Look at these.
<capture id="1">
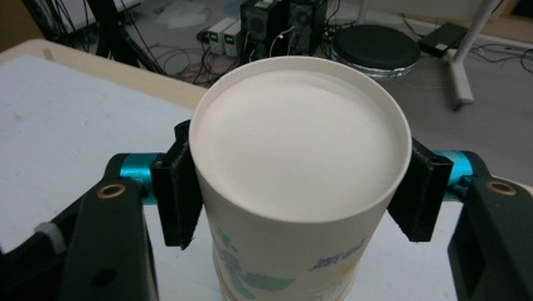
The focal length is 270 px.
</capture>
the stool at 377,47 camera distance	0.963 metres
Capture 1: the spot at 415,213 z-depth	0.086 metres
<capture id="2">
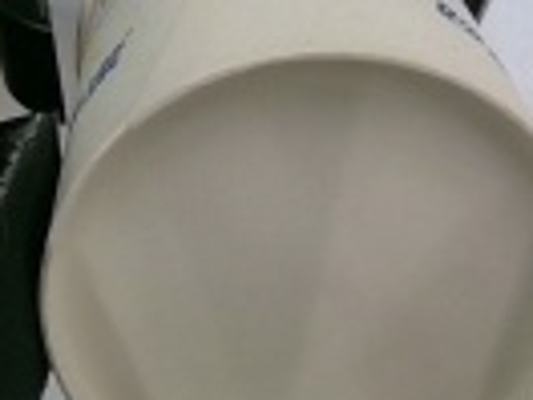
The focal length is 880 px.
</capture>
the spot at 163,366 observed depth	0.084 metres
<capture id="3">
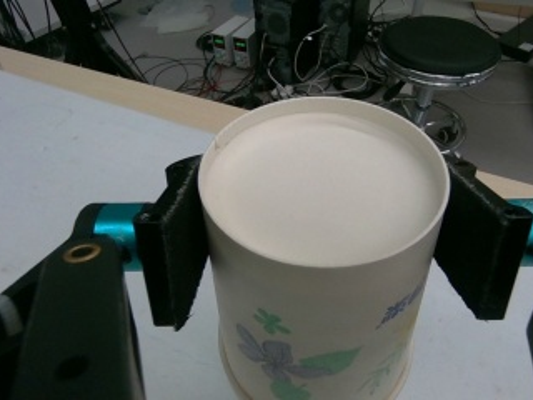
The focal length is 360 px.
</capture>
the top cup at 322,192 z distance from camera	0.088 metres
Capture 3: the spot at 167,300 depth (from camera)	0.082 metres
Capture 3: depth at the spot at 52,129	0.421 metres
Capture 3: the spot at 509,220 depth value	0.072 metres
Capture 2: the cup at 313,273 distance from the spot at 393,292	0.008 metres
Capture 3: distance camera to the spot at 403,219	0.082 metres
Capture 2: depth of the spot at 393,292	0.082 metres
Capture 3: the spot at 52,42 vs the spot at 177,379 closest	the spot at 177,379
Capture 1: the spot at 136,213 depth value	0.063 metres
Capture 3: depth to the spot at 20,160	0.388 metres
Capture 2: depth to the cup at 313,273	0.081 metres
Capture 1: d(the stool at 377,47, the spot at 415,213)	1.018 metres
